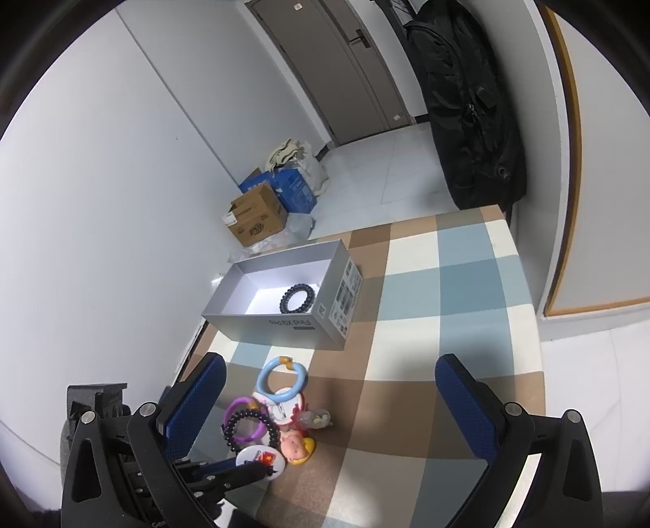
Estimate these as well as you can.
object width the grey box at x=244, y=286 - 0.115 meters
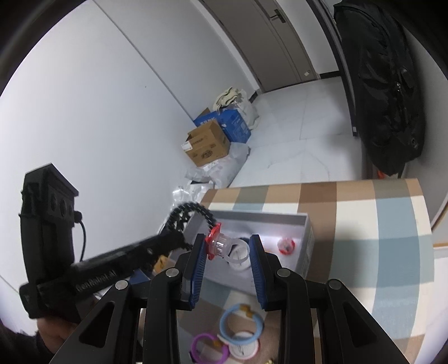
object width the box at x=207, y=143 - 0.289 meters
